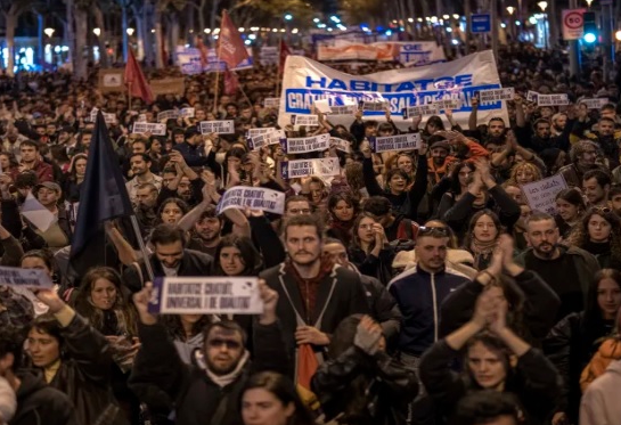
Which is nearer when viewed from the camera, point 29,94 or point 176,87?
point 176,87

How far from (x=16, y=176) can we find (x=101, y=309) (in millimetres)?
6235

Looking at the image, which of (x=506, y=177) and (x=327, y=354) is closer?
(x=327, y=354)

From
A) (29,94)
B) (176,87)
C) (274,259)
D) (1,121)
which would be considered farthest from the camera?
(29,94)

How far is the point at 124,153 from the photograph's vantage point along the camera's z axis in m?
18.4

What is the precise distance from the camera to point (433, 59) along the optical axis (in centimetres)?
4417

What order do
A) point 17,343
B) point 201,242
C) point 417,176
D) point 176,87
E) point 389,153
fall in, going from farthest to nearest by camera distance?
point 176,87
point 389,153
point 417,176
point 201,242
point 17,343

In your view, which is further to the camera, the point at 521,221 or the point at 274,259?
the point at 521,221

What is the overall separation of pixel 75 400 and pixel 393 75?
15802 mm

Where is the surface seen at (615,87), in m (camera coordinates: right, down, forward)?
(6.45, -2.65, 30.06)

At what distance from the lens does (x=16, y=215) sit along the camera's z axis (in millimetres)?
11895

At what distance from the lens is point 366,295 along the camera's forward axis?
294 inches

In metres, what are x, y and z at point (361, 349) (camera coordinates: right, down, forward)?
(0.23, 0.61, 6.39)

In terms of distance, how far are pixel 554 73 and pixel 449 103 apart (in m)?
23.5

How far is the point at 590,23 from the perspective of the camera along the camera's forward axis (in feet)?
113

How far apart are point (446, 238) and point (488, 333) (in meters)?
1.75

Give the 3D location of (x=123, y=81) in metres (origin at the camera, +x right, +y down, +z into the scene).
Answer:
(-4.88, -3.42, 37.02)

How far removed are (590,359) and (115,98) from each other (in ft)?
87.2

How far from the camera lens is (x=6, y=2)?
77.0 meters

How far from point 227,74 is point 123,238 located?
23573 mm

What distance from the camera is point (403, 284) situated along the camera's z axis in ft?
26.5

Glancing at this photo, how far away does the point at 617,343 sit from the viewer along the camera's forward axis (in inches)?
262

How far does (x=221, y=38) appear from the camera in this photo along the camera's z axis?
99.1 ft
